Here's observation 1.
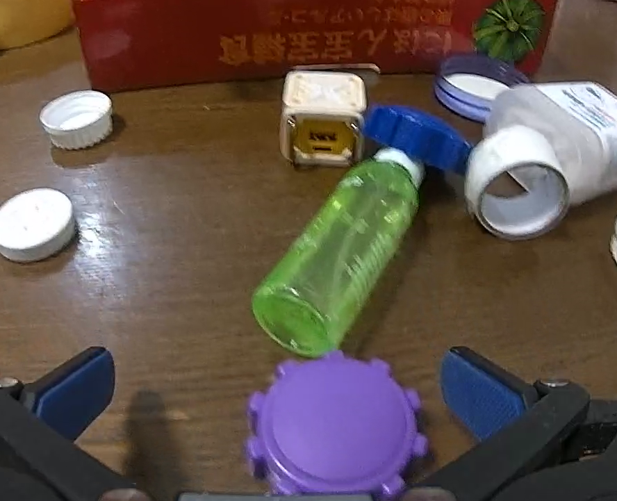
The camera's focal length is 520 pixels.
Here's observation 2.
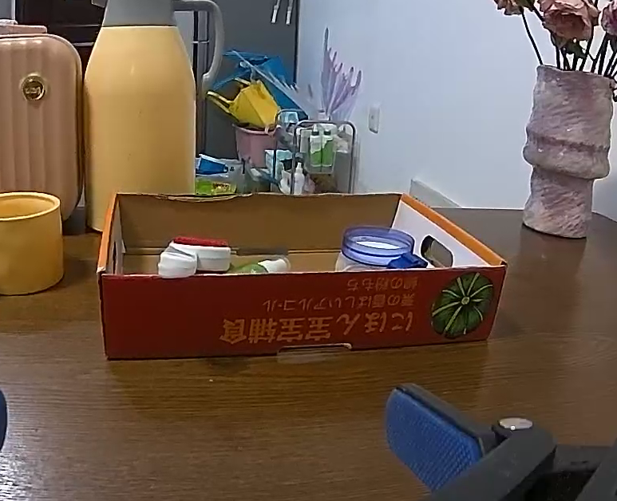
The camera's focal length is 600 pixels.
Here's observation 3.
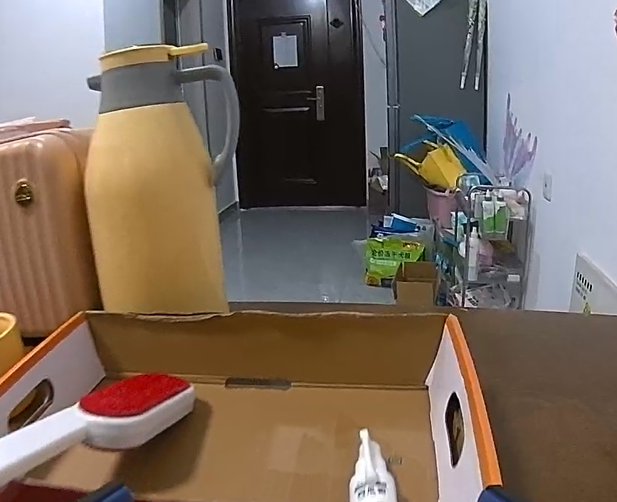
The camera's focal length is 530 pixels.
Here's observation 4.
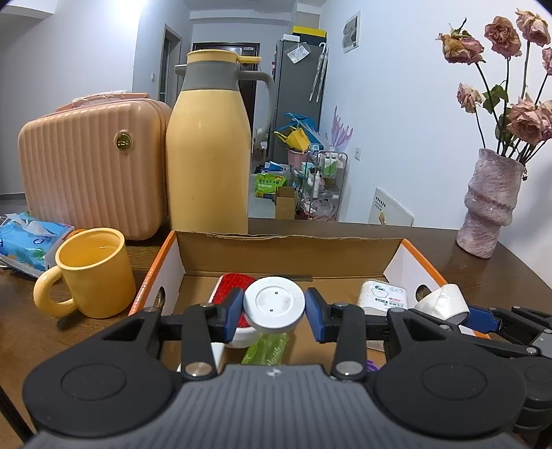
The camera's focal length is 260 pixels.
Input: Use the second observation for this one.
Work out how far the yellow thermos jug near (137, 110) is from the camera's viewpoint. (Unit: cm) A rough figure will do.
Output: 65
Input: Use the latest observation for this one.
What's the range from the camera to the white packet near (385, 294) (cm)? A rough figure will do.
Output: 28
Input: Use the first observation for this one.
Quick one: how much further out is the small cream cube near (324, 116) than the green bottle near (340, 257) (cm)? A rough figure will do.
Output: 6
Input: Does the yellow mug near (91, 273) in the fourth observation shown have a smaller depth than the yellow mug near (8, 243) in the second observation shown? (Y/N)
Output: Y
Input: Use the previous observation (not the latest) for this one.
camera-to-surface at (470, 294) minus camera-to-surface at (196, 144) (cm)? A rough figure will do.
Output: 155
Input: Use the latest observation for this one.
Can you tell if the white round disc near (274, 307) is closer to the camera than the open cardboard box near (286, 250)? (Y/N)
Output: Y
